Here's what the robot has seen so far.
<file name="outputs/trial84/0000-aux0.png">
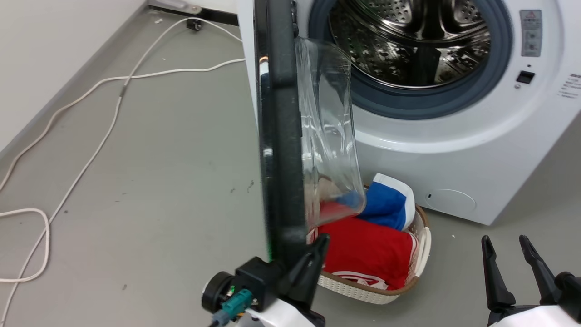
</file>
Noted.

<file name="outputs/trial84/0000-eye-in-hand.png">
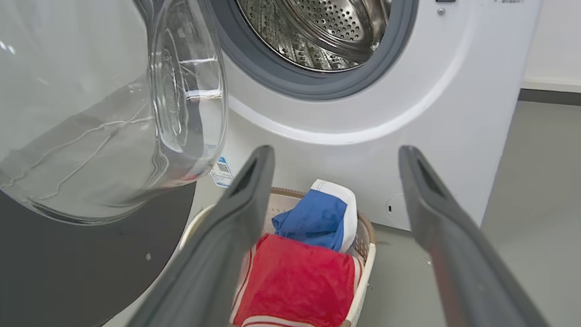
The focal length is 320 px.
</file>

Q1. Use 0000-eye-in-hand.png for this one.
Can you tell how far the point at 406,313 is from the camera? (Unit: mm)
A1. 549

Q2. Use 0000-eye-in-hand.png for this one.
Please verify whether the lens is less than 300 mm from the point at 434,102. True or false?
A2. False.

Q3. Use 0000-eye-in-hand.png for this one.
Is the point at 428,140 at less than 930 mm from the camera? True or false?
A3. True.

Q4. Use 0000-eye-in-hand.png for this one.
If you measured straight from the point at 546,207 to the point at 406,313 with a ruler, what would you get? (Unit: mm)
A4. 394

